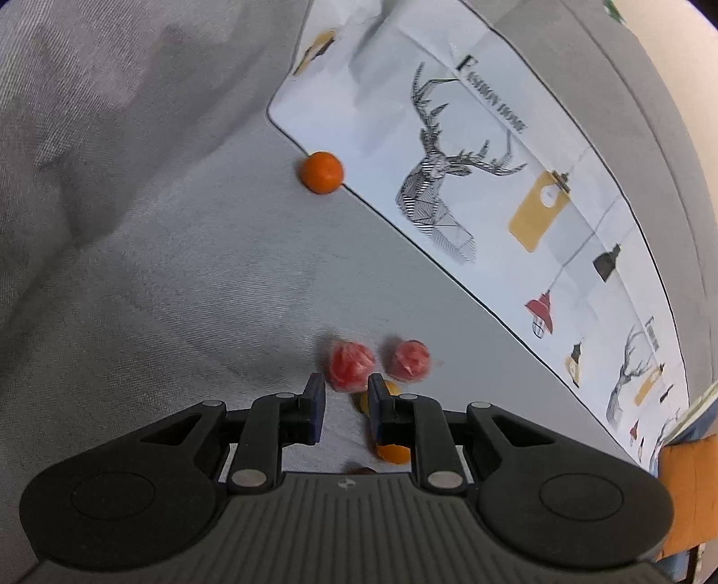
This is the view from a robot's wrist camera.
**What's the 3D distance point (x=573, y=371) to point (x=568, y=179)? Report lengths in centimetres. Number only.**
30.7

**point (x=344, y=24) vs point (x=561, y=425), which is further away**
point (x=561, y=425)

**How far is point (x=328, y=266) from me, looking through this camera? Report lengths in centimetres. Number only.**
25.0

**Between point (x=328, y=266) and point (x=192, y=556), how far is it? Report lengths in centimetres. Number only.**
22.4

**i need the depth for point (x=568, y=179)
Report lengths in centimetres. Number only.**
37.9

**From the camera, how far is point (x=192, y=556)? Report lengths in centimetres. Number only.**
3.6

